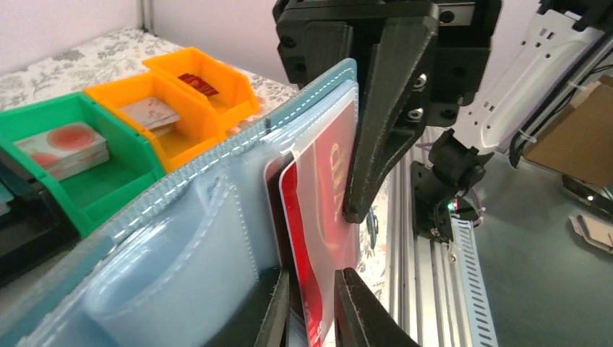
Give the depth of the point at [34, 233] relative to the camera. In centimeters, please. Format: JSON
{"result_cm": 36}

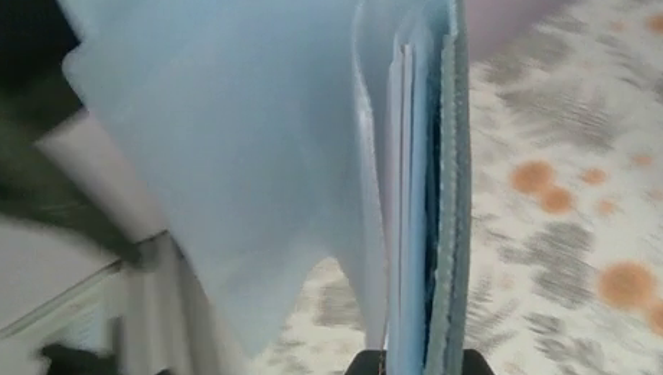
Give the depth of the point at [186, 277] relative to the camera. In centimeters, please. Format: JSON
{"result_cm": 69}

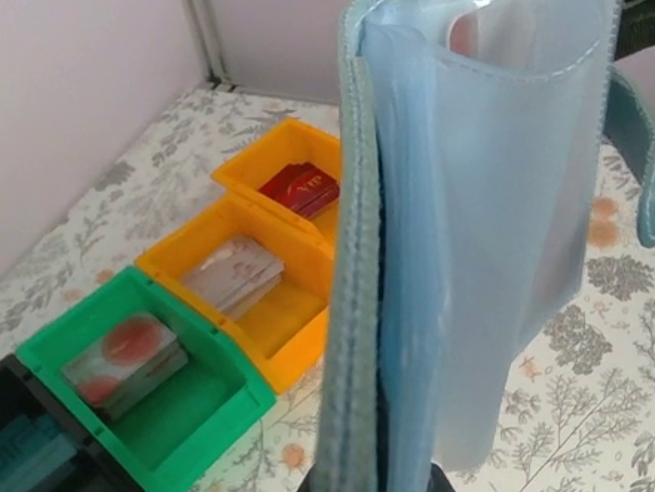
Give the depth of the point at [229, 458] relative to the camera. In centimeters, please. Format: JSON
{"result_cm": 53}

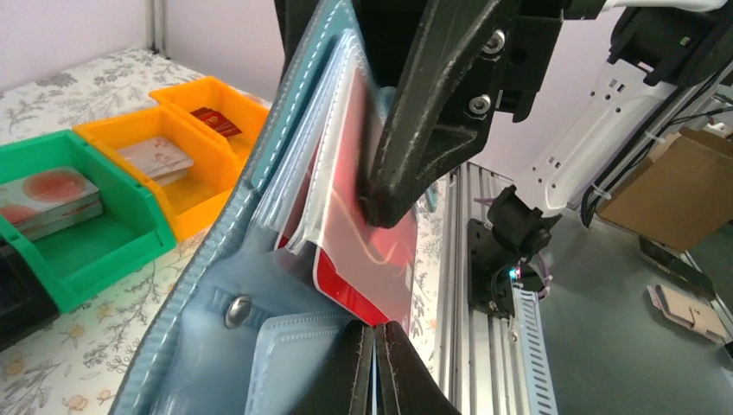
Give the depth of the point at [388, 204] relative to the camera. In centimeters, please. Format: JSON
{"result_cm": 8}

